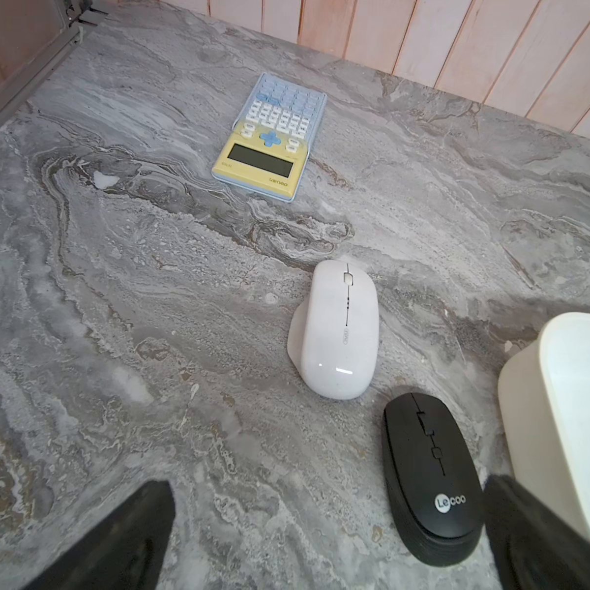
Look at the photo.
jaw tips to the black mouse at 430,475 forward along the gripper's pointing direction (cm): 7.6
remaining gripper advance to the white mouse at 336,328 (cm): 14.1
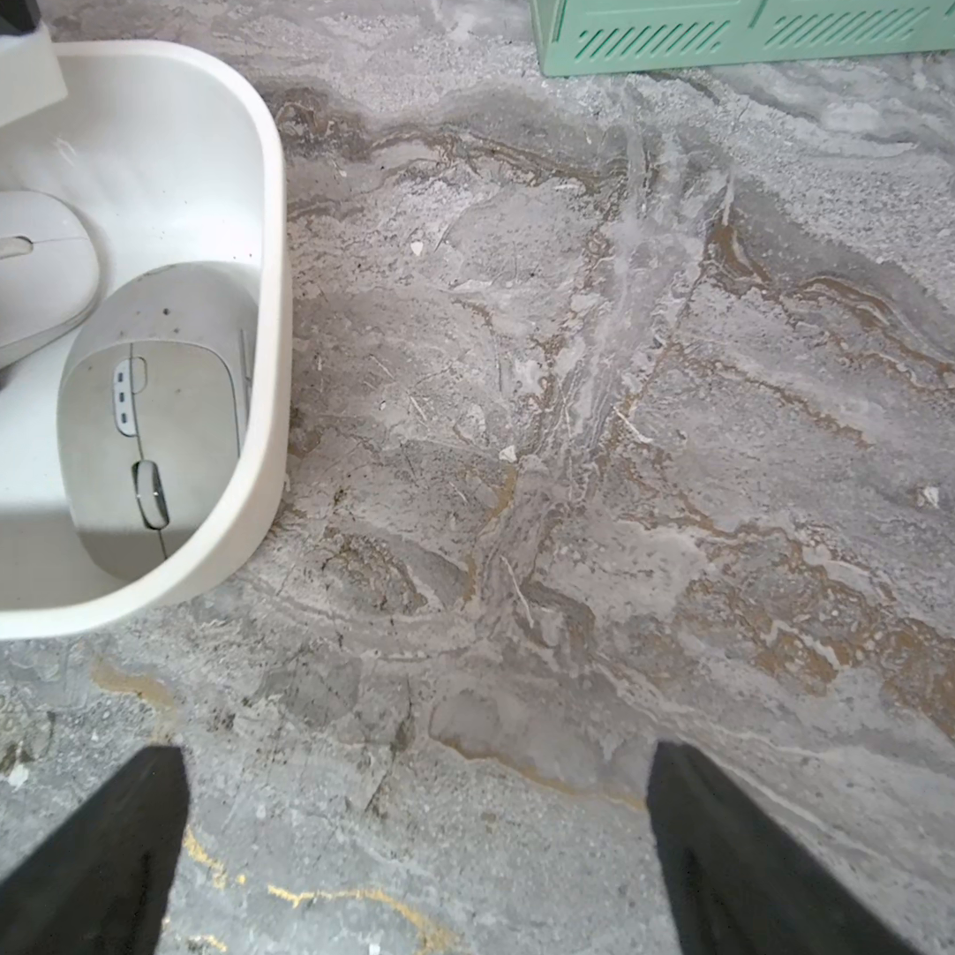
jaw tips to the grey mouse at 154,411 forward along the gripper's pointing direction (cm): 9.7
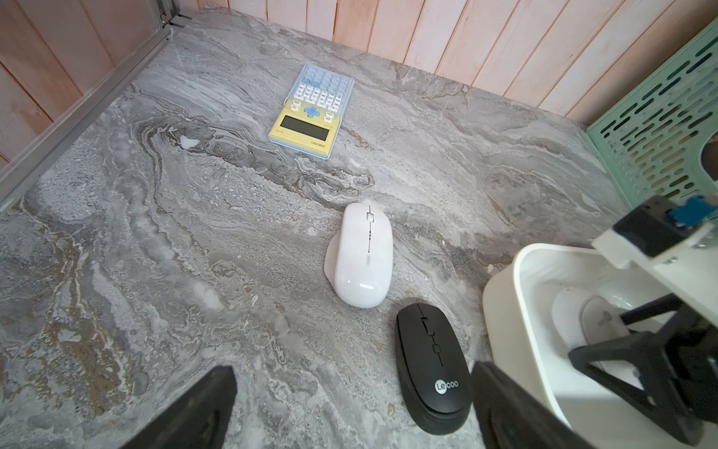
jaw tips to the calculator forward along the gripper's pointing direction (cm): 31.0
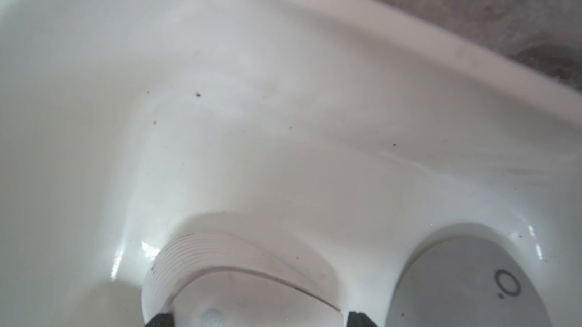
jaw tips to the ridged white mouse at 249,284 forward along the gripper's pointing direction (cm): 1.2
